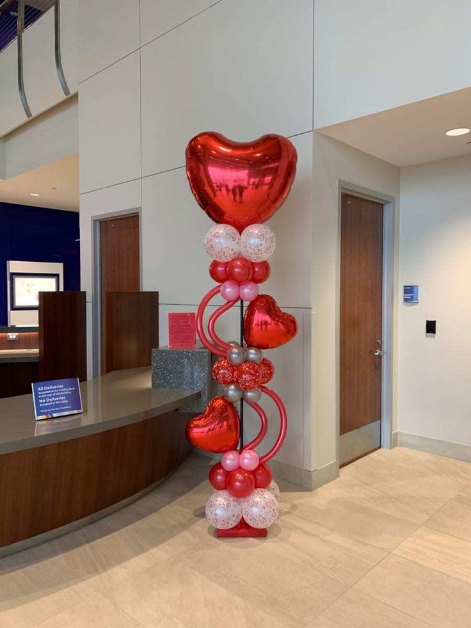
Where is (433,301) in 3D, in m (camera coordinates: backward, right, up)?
(-4.04, 1.61, 0.10)

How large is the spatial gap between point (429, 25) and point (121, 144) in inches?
117

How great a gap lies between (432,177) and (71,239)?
8007mm

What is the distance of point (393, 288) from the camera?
4156 millimetres

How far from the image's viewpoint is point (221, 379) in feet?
9.14

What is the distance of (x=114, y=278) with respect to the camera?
5.09 metres

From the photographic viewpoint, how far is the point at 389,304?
4.17 meters

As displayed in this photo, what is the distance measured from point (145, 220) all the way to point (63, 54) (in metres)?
2.81

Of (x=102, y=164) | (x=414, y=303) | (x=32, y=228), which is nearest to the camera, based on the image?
(x=414, y=303)

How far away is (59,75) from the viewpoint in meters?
5.79

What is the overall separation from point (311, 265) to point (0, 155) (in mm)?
6203

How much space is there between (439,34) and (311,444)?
8.45 feet

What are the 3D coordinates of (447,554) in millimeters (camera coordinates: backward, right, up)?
(-2586, 1103, -1254)

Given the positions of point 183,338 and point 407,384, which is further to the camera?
point 407,384

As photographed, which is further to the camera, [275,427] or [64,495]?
[275,427]

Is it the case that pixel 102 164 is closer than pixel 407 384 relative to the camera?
No

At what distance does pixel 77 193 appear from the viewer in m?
8.48

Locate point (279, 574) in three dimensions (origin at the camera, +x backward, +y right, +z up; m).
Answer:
(-2.39, 0.21, -1.26)

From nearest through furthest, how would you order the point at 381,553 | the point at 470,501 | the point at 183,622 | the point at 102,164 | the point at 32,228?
the point at 183,622 < the point at 381,553 < the point at 470,501 < the point at 102,164 < the point at 32,228

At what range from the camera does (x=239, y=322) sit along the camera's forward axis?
383 cm

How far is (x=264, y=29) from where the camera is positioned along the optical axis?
3.49m

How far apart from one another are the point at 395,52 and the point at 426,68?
0.79ft

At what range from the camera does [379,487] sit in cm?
343
